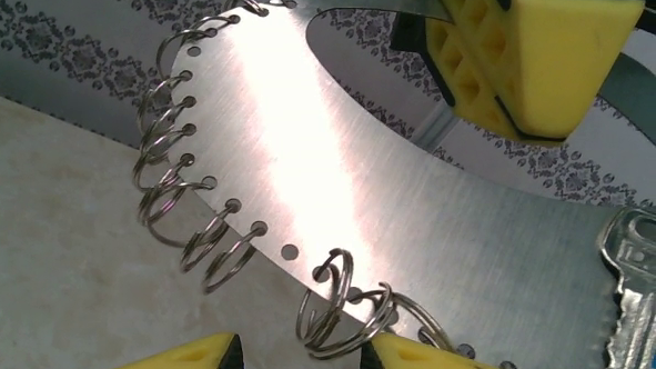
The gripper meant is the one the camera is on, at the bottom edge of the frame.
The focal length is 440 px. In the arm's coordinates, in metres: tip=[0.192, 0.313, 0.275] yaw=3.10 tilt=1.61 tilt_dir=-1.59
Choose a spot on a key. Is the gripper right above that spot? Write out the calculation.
Key: at (627, 240)
Spot straight below the gripper: below the image
Error right in the image ≈ 0.068 m
Error up in the image ≈ 0.031 m
Image right, in the arm's axes = (cos(yaw), sin(yaw)) = (cos(3.10), sin(3.10)) = (-0.999, 0.042)
Image up, in the arm's axes = (-sin(yaw), cos(yaw)) = (-0.042, -0.999)
Move = error right · image right + error up · image up = 0.068 · (-0.999, 0.042) + 0.031 · (-0.042, -0.999) = (-0.069, -0.028) m
Goal = tip + move = (0.192, 0.313) + (-0.069, -0.028) = (0.123, 0.285) m
Length of the move = √((-0.069)² + (-0.028)²) = 0.074 m
Lined up (within 0.02 m)? 0.074 ≥ 0.02, so no
